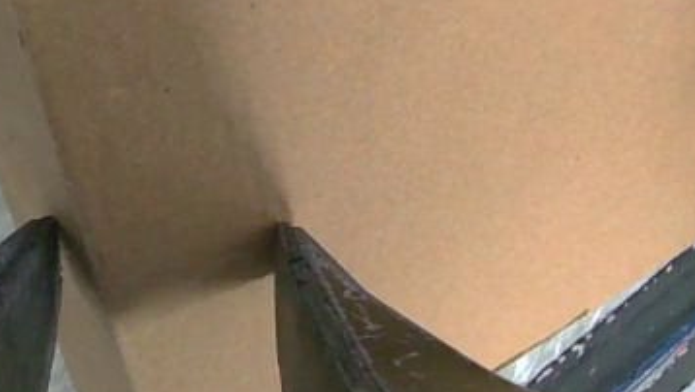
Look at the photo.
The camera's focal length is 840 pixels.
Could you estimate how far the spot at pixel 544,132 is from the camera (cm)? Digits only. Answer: 18.5
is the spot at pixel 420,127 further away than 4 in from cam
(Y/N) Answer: Y
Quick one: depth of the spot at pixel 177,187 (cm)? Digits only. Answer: 13.2
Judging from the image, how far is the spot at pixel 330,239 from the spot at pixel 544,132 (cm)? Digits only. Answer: 5.5
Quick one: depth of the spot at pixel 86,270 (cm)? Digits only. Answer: 13.4
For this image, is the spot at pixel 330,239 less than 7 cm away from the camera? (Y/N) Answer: N
